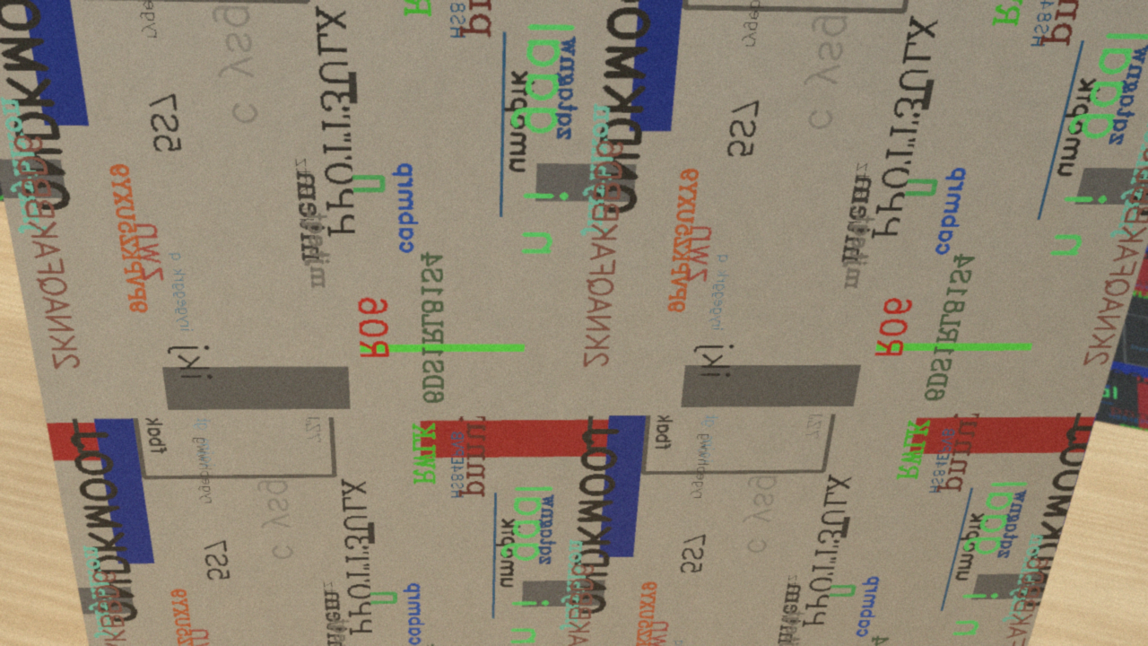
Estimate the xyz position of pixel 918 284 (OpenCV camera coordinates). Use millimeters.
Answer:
(52, -6, 224)

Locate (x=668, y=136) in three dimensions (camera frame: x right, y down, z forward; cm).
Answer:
(1.3, -2.6, 20.7)

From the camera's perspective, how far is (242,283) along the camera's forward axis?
215mm

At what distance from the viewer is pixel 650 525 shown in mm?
247

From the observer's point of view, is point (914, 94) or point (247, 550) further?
point (247, 550)

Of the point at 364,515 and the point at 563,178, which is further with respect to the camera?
the point at 364,515

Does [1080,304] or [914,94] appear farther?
[1080,304]

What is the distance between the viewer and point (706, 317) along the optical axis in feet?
0.736

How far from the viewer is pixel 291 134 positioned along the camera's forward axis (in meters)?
0.203

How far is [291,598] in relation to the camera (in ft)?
0.821

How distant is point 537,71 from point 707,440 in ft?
0.229

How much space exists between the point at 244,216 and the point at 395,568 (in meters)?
0.070

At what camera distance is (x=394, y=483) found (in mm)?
238

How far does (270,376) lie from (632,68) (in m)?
0.073

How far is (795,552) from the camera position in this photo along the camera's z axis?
0.827 feet

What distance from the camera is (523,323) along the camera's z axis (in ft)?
0.730

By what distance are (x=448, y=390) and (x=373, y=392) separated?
1.2 cm

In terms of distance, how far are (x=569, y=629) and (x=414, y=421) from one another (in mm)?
53

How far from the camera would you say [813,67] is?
0.203m

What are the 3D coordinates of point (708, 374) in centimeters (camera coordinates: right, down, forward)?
(2.1, 0.8, 23.0)

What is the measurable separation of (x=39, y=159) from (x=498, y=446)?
0.266ft
